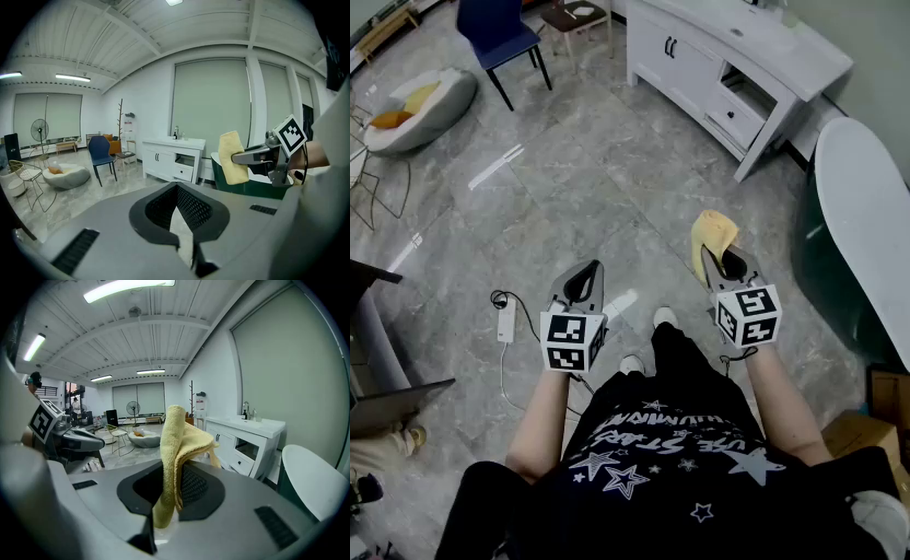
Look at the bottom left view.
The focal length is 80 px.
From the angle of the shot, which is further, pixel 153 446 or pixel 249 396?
pixel 153 446

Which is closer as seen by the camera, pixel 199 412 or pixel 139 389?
pixel 199 412

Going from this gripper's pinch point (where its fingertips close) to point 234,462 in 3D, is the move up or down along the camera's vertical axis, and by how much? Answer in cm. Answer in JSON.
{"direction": "down", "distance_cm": 46.7}

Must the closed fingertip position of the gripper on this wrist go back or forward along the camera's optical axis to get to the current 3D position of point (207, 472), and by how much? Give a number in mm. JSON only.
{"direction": "back", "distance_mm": 40}

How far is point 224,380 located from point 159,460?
1880mm

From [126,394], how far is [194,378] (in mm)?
4075

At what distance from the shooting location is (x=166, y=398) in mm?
4944

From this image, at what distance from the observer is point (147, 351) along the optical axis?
7.724 ft

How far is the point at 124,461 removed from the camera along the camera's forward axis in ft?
4.795

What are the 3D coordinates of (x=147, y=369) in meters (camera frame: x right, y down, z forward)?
(-1.325, -2.362, 3.579)

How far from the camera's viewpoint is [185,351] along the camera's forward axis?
253.5cm

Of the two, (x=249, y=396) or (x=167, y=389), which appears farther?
(x=167, y=389)

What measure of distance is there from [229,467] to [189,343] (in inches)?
126.13

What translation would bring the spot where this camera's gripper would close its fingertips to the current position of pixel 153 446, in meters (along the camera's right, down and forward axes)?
(-0.556, 0.707, 1.927)

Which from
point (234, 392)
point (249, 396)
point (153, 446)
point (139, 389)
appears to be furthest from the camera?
point (139, 389)

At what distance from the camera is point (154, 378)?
469.7 centimetres

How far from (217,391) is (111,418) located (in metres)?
5.172

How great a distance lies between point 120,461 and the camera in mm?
1448

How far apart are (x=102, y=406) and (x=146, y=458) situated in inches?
206.98

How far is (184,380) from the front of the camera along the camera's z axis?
429.7cm

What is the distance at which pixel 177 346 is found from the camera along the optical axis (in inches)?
87.84

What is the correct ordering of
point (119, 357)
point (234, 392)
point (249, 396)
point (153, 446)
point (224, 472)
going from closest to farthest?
point (224, 472), point (249, 396), point (234, 392), point (153, 446), point (119, 357)

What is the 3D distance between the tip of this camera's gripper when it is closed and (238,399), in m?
1.603

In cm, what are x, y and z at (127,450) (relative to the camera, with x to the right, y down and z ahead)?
(-124.6, 84.7, 188.6)

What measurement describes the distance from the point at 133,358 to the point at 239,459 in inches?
159.71

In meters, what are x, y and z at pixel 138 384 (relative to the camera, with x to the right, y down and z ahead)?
(-2.246, -2.074, 4.633)

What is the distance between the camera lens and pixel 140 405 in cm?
483.9
